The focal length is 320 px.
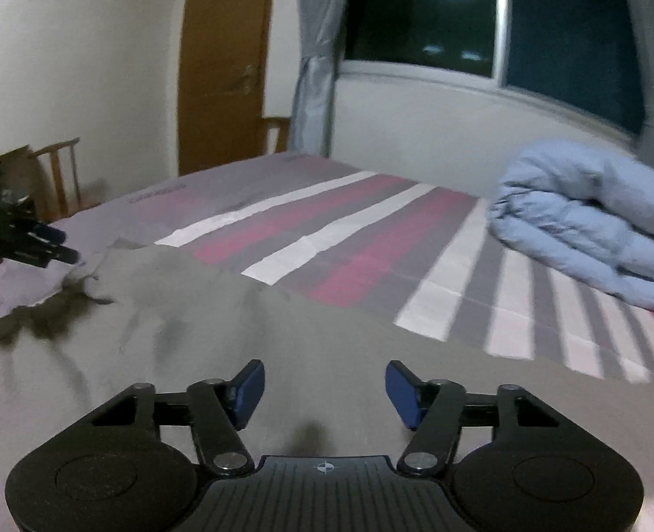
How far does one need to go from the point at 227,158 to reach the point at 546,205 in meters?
1.779

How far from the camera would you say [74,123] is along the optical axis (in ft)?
4.613

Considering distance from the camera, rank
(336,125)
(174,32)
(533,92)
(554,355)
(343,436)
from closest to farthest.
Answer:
(343,436) < (554,355) < (533,92) < (336,125) < (174,32)

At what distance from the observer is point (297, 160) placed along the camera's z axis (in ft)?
3.661

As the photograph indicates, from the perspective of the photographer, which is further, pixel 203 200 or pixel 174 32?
pixel 174 32

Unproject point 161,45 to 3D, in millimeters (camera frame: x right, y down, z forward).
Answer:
(-1187, -1622, 1707)

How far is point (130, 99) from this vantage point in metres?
1.691

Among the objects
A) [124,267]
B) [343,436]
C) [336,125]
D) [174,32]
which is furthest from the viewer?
[174,32]

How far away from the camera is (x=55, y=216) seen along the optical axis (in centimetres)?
130.8

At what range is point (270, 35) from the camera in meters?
1.456

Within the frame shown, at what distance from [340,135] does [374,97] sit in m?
0.258

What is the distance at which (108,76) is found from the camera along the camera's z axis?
58.25 inches

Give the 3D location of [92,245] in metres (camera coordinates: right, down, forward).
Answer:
(-0.384, -0.040, 0.427)

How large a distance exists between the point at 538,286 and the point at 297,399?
0.402 metres

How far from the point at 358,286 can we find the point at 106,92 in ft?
7.253

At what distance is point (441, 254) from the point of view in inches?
19.04

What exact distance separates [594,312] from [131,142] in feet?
8.128

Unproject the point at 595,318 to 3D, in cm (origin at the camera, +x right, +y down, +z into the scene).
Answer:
(39.3, 6.8, 34.6)

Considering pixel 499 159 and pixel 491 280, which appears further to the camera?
pixel 499 159

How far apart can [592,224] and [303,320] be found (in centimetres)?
52.1

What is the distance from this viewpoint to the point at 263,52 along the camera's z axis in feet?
4.932

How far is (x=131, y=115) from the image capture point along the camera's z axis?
175.0cm
